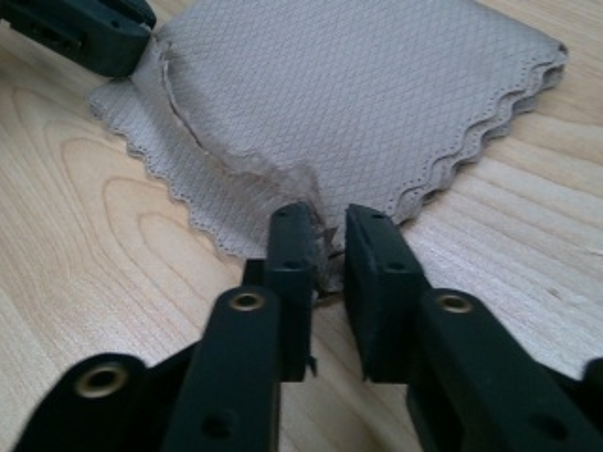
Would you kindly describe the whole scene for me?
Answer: A folded grey cloth with a fine diamond texture and wavy edges lies on a pale surface with a wood grain pattern. The dark jaws of a gripper reach in from the bottom, on either side of a corner of the cloth. Another dark device, similar in look, is at the upper left by the edge of the cloth.
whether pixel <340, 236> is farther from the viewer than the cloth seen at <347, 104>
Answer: No.
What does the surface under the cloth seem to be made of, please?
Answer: It seems to be made of light wood, or a material with a wood-grain finish.
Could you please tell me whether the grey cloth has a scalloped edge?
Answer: Yes, the grey cloth has a scalloped, wavy edge.
